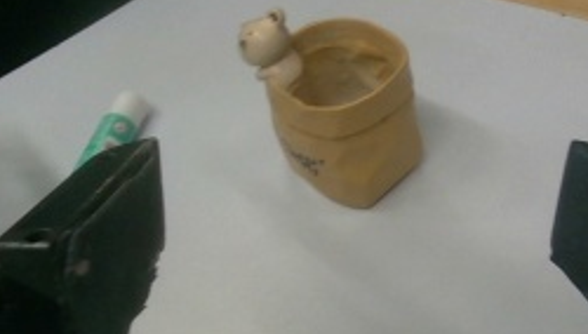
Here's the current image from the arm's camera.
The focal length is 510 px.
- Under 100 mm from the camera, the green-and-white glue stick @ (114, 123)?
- no
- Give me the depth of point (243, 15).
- about 467 mm
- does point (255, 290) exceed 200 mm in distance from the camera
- yes
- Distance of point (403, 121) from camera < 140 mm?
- no
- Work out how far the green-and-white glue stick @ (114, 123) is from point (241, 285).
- about 161 mm
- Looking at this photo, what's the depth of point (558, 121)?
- about 288 mm
